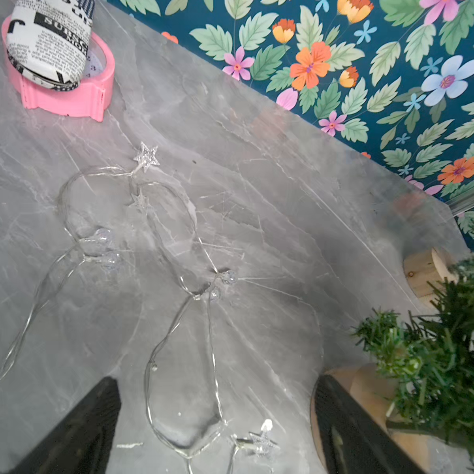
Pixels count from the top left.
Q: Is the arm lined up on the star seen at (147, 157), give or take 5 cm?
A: No
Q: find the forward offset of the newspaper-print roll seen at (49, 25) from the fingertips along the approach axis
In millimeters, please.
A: 230 mm
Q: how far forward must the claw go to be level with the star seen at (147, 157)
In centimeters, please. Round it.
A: 27 cm
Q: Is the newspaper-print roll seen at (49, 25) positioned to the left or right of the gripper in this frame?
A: Left
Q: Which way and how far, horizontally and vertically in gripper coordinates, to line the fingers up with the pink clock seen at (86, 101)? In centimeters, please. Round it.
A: 15 cm left / 8 cm up
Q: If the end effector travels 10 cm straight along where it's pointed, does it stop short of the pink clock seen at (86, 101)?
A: Yes
